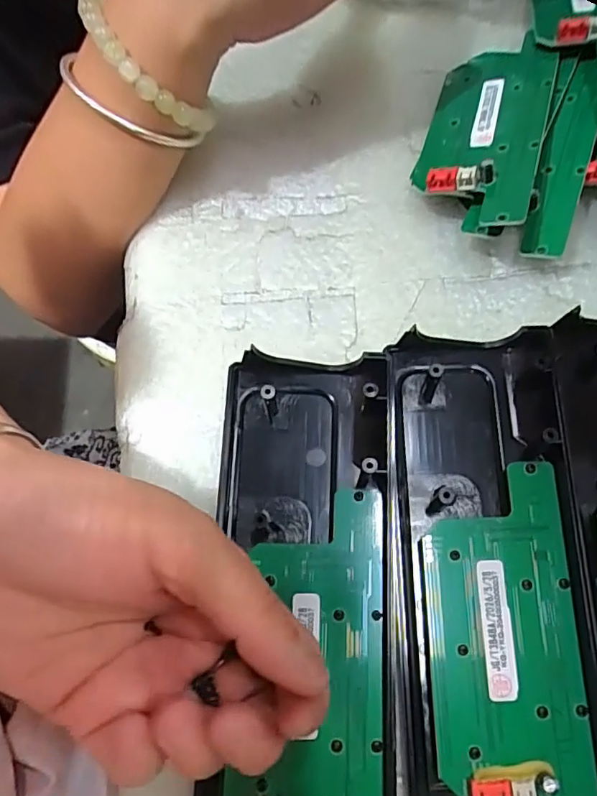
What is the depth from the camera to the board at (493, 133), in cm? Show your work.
Edges: (531, 32), (486, 234)
Actual span parallel to the image plane ≈ 9.8 cm
Span in the image = √((531 − 486)² + (234 − 32)²) = 207 px
Focal length ≈ 540 px
Distance from the camera = focal length × actual span ÷ span in the image = 540 × 9.8 ÷ 207 = 25.6 cm
